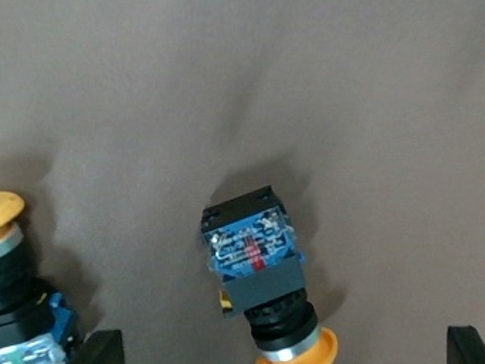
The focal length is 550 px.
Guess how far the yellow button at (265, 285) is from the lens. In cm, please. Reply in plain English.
Estimated at 22.4 cm.
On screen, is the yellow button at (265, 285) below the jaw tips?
No.
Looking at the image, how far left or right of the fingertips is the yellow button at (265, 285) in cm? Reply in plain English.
It's 1.2 cm to the left.
